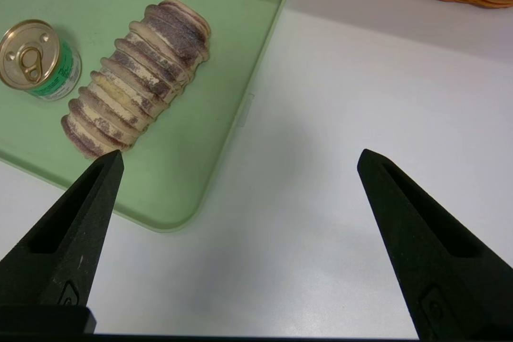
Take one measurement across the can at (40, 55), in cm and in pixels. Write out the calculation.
True span ≈ 6.1 cm
Endpoints: (26, 91), (52, 28)
Span in pixels = sqrt((52 - 26)^2 + (91 - 28)^2) = 68 px
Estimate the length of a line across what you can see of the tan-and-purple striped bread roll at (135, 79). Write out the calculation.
True span ≈ 6.2 cm
Endpoints: (109, 57), (167, 107)
Span in pixels = sqrt((167 - 109)^2 + (107 - 57)^2) = 77 px
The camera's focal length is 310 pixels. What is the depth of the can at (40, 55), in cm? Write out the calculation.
Distance from the camera = focal length * true span / span in pixels = 310 * 6.1 / 68 = 27.8 cm
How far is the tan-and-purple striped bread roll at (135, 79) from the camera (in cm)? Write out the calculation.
Distance from the camera = focal length * true span / span in pixels = 310 * 6.2 / 77 = 25.0 cm
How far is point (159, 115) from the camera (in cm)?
28.1
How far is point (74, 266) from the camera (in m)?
0.074
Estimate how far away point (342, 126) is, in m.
0.253
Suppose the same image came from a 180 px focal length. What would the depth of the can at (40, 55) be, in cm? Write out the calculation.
Distance from the camera = focal length * true span / span in pixels = 180 * 6.1 / 68 = 16.1 cm
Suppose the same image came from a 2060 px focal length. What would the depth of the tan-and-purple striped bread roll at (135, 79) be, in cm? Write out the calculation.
Distance from the camera = focal length * true span / span in pixels = 2060 * 6.2 / 77 = 165.9 cm
